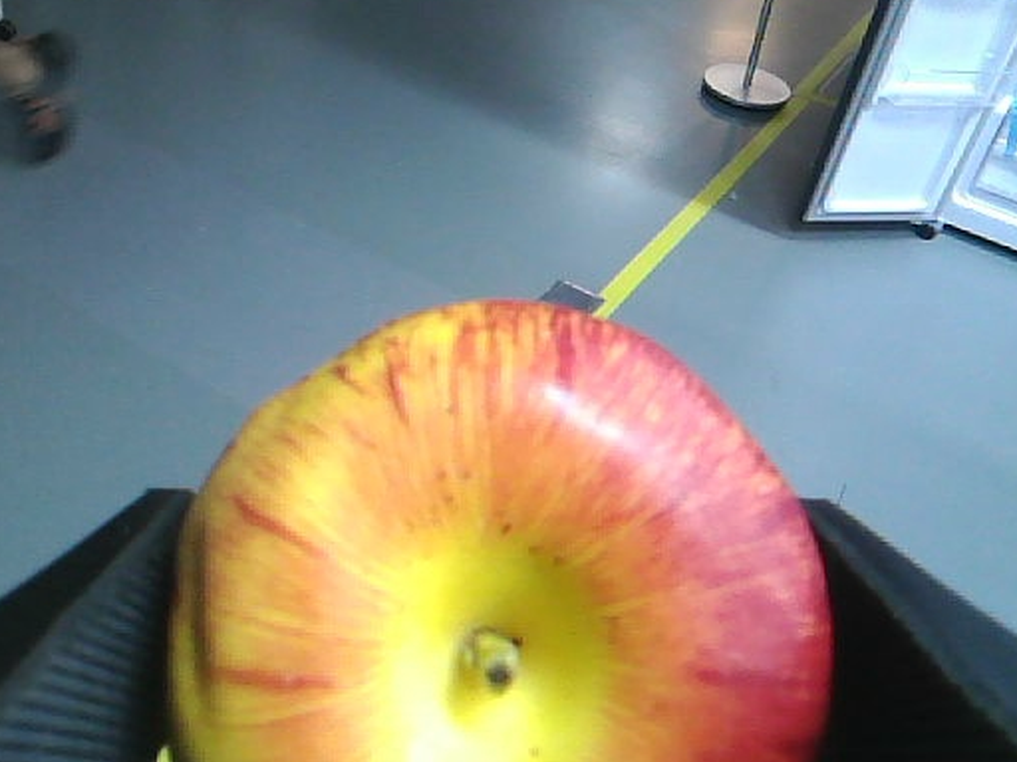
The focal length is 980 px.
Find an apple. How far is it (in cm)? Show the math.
Position in the image: (503, 578)
Edges: (177, 563), (819, 563)
Size in the image = 819 − 177 = 642 px
True size ≈ 6.8 cm
Depth = focal length × true size ÷ size in the image = 980 × 6.8 ÷ 642 = 10.4 cm
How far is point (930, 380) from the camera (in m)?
2.04
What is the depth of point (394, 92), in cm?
276.5
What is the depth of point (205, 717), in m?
0.10
